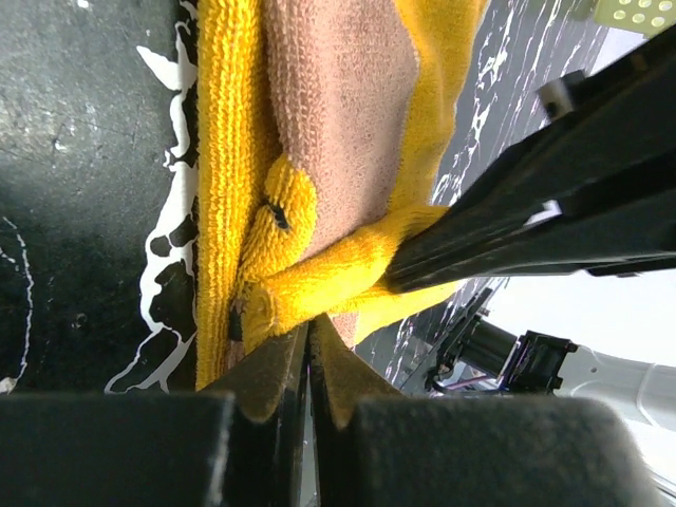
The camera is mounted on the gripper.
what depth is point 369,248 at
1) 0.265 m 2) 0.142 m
2
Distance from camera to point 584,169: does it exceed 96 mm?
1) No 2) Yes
2
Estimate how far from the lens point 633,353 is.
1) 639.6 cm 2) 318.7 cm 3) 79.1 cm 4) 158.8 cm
3
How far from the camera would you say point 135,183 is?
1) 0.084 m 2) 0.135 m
1
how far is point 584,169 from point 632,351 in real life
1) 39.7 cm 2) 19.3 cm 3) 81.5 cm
3
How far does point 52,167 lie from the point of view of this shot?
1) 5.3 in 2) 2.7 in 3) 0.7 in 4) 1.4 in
2
